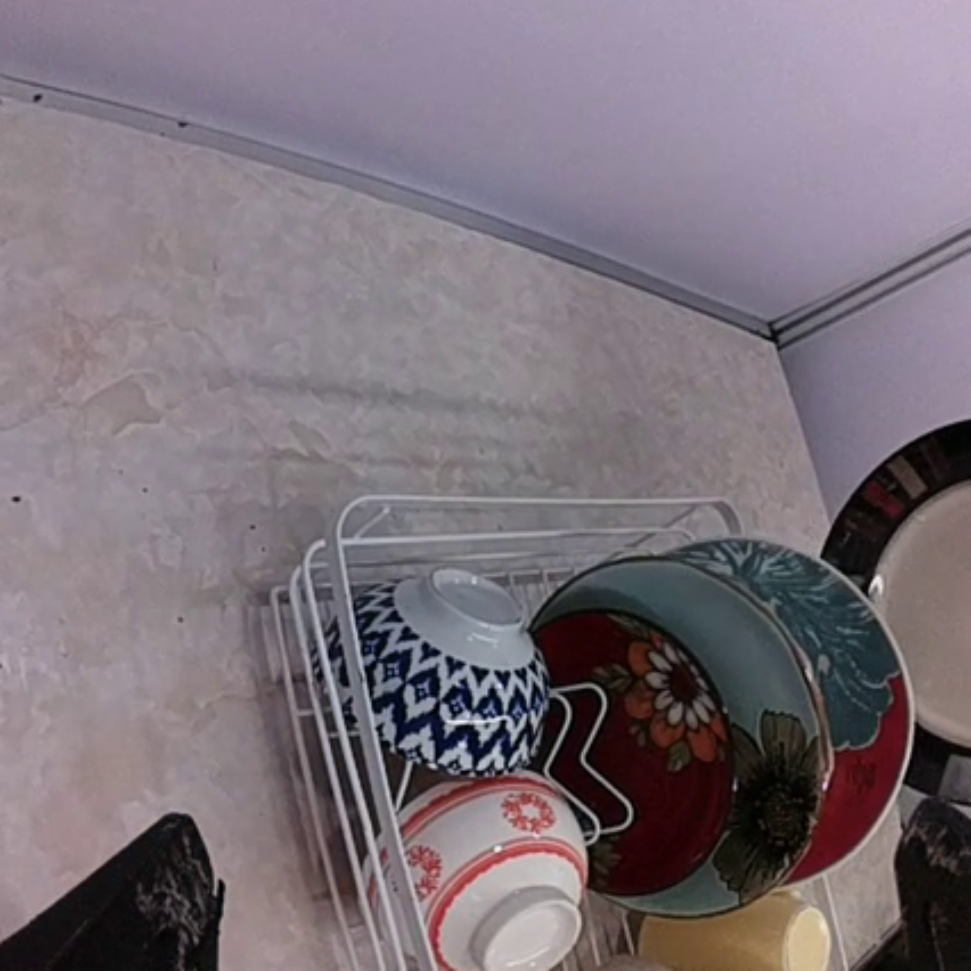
Input: Is the gripper's fingertip position short of the teal plate near (746,653) after moving 300mm forward?
1) Yes
2) No
Output: 2
Input: Determine whether the red floral plate near (659,746) must be displaced right or left in the image frame to align with the gripper.
1) right
2) left
Output: 2
Input: What direction should the gripper shift laterally to get farther from the teal plate near (746,653)?
1) right
2) left
Output: 2
